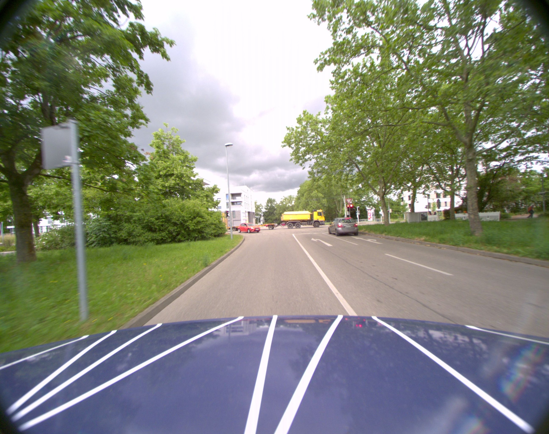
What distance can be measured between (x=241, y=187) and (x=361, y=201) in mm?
45838

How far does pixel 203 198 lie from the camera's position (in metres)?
20.2

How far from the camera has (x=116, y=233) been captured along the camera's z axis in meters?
14.0

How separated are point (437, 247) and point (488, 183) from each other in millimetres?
23654

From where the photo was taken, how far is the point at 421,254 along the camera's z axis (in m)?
8.05

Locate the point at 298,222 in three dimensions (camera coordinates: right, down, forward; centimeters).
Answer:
(417, 58, 3447)

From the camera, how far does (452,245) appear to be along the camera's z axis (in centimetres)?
836

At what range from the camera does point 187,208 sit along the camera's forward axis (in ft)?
52.3

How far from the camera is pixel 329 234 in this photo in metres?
19.1

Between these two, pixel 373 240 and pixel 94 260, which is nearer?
pixel 94 260

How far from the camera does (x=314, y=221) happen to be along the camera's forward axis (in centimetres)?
3471

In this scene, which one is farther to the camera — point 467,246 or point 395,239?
point 395,239

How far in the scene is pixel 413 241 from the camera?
1075 cm

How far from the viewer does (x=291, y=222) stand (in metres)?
35.2

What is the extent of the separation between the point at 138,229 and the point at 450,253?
17979 mm

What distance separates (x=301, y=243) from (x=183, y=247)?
7.49m

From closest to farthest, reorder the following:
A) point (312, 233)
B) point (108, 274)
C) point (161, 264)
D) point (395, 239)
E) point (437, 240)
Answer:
1. point (108, 274)
2. point (161, 264)
3. point (437, 240)
4. point (395, 239)
5. point (312, 233)

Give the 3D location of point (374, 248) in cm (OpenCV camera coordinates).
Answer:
(536, 156, 1043)

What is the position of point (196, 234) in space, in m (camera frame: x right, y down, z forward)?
(-6.28, 1.21, 15.33)

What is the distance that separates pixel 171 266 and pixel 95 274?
6.58ft

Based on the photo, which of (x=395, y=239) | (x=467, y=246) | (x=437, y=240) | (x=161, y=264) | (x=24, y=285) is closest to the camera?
(x=24, y=285)

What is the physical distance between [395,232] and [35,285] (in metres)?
16.6

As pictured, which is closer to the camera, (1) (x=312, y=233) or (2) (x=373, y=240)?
(2) (x=373, y=240)
